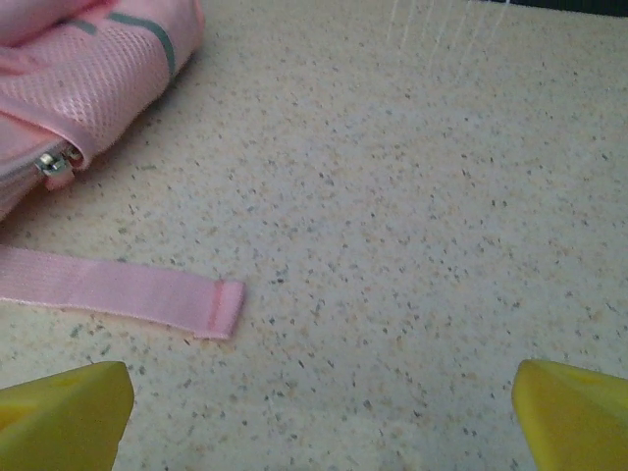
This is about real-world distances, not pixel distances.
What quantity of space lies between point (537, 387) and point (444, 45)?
31.6 cm

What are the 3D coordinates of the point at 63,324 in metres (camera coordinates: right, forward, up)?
(-0.105, 0.158, -0.035)

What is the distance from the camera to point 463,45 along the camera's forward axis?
32.7 cm

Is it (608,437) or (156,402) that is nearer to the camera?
(608,437)

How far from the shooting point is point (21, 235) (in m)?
0.182

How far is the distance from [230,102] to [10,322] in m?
0.173

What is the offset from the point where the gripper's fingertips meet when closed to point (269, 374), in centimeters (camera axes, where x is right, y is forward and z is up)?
(-2.0, 6.1, -1.9)

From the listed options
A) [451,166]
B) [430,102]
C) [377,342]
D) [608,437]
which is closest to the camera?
[608,437]

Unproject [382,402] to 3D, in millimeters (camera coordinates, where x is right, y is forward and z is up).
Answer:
(26, 151, -64)

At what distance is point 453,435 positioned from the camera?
0.146 meters

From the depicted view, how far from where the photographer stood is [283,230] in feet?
0.644

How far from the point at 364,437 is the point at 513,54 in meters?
0.333

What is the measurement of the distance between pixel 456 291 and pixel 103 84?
0.199 meters

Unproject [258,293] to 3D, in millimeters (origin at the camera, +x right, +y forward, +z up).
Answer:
(-26, 174, -25)

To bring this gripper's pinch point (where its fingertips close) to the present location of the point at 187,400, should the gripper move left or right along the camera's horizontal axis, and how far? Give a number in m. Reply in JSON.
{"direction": "left", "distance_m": 0.050}

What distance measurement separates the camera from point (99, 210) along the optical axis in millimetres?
194

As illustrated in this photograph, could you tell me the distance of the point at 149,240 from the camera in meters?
0.186

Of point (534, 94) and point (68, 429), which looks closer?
point (68, 429)

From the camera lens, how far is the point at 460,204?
0.217 m

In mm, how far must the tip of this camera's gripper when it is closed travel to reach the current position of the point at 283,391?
64

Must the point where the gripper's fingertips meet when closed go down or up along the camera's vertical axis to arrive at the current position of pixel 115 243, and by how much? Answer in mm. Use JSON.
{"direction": "up", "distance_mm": 32}

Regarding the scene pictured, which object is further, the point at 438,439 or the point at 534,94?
the point at 534,94

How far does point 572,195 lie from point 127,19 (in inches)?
10.86

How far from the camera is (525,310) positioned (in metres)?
0.180

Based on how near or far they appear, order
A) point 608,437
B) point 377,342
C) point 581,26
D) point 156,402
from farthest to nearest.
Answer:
1. point 581,26
2. point 377,342
3. point 156,402
4. point 608,437

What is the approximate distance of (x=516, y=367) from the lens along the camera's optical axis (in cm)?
16.3

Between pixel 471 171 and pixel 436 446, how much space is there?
0.521 ft
